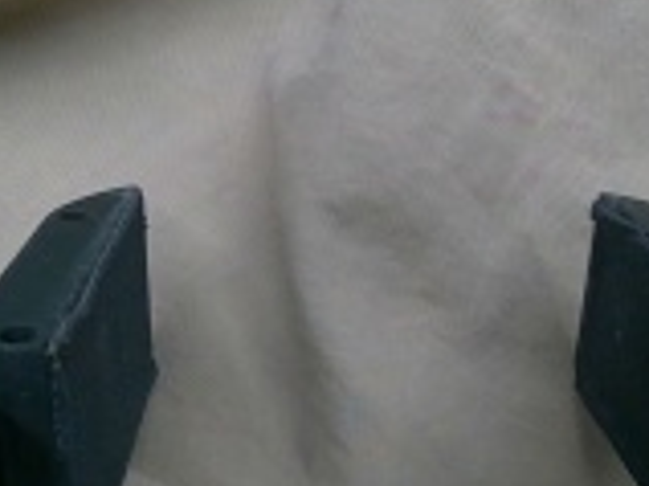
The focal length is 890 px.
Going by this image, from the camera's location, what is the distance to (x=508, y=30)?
15.5 centimetres

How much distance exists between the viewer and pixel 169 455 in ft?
0.470

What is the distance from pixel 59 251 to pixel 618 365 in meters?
0.060

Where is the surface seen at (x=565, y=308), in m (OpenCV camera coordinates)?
(0.037, 0.010, 0.139)

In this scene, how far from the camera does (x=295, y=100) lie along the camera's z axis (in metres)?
0.156

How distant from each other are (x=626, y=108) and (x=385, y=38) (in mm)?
44

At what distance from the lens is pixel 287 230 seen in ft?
0.498

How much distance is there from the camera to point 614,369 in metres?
0.096

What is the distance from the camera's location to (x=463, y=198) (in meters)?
0.148

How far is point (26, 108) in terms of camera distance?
0.167 m

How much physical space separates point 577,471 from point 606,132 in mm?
58

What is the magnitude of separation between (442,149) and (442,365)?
0.118 ft

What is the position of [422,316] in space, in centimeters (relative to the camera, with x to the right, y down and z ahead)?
(1.6, 1.2, 14.7)

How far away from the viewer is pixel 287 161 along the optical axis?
15.3 centimetres

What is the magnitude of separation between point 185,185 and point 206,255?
0.54 inches

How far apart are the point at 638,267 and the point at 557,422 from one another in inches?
2.05

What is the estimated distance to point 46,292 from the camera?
0.084 m

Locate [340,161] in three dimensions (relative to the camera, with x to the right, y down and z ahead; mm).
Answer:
(3, -14, 149)
